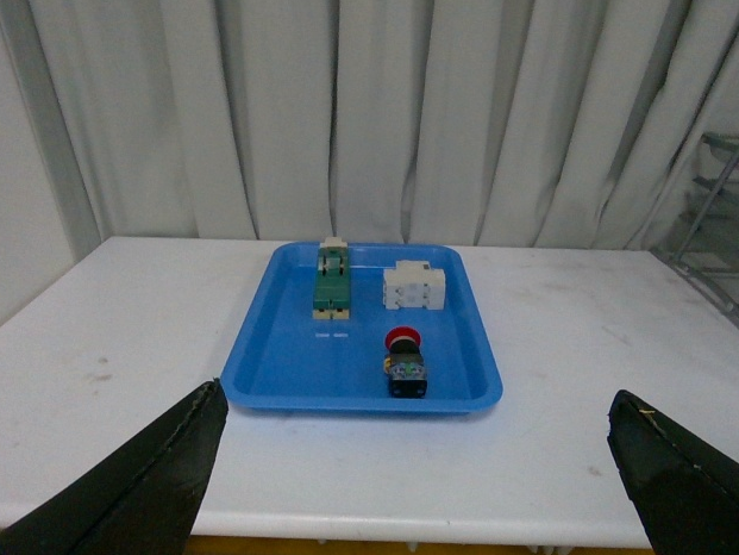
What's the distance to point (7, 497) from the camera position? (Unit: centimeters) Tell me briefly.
From where the picture was taken, point (7, 497) is about 37.0 centimeters away.
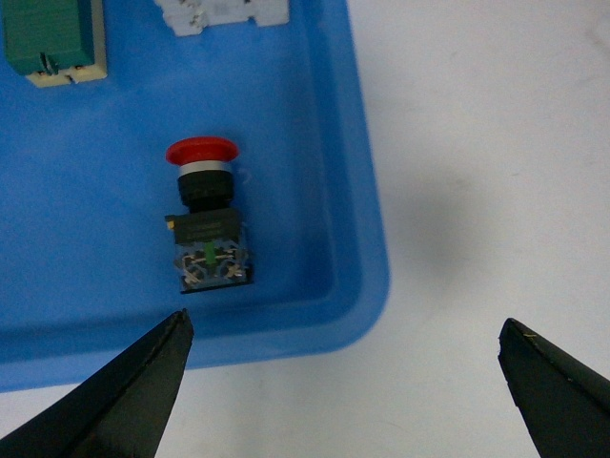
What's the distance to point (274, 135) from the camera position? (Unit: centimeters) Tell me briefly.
From where the picture was taken, point (274, 135) is about 22.9 centimeters away.
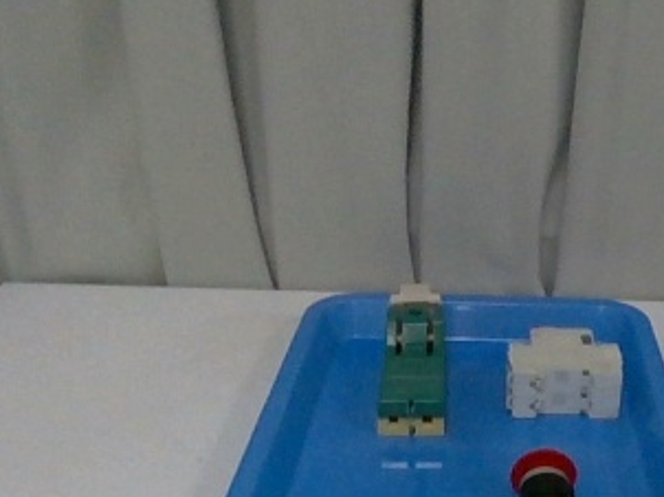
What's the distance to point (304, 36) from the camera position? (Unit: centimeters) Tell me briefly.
From where the picture was taken, point (304, 36) is about 67.6 centimeters away.
